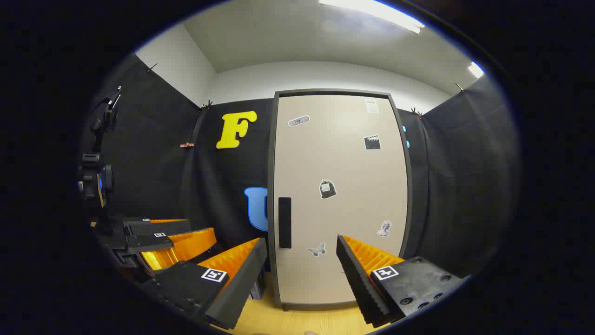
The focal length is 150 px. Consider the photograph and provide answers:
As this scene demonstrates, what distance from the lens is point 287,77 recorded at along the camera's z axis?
1269mm

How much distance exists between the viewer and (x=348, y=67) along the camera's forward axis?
1.265 m

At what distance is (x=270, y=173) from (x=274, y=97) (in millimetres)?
284

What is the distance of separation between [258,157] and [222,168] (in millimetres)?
258

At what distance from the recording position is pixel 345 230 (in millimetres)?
320

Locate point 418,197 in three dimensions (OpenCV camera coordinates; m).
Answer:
(0.881, 0.227, 0.829)

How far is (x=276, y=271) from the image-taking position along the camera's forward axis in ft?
1.155

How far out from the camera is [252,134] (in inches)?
36.63

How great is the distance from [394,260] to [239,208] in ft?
2.900

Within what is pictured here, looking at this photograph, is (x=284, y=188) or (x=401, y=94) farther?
(x=401, y=94)

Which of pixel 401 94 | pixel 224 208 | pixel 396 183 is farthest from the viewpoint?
pixel 401 94

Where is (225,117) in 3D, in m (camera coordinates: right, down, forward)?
(-0.568, -0.465, 0.973)

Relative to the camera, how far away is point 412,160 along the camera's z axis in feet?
2.848

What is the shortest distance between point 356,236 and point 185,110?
132.8cm

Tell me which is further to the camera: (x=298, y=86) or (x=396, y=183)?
(x=298, y=86)

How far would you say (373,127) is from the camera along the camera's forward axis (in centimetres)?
34.8

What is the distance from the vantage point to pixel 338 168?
0.350m
